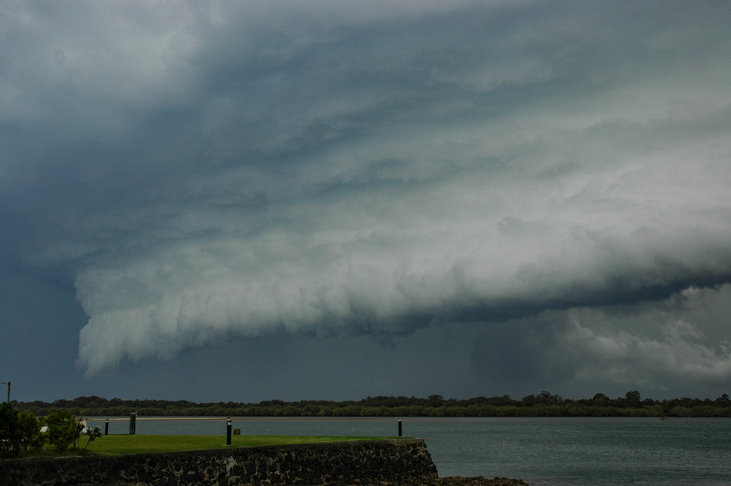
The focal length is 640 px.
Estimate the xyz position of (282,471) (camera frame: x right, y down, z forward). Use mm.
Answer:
(-3547, 9829, 27453)

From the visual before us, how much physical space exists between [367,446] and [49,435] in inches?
622

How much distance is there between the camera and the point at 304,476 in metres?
28.3

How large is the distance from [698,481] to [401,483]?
22.5 meters

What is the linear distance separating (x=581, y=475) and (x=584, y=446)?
123 feet

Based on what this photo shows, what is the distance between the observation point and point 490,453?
209 feet

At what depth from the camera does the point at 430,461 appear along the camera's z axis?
36.1 meters

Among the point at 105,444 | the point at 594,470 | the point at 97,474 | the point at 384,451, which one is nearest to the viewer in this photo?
the point at 97,474

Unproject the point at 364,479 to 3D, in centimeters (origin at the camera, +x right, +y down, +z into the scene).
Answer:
(-4, 1143, 3084)

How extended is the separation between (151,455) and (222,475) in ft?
10.7

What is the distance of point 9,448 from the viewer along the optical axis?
20.1m

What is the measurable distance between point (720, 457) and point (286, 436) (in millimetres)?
50176

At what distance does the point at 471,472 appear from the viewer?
43.2 m

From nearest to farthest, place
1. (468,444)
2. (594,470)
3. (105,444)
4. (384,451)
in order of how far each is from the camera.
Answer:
1. (105,444)
2. (384,451)
3. (594,470)
4. (468,444)

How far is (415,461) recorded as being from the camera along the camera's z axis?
115 feet

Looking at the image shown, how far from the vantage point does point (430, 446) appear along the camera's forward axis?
248ft

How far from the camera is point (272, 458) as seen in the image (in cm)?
2734

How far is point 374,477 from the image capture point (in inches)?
1243

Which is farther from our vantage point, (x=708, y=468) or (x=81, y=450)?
(x=708, y=468)

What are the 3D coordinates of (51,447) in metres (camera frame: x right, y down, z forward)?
(-10.74, 7.01, 21.84)

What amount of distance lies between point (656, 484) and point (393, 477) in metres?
18.4

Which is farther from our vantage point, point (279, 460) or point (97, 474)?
point (279, 460)

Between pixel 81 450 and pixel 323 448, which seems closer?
pixel 81 450
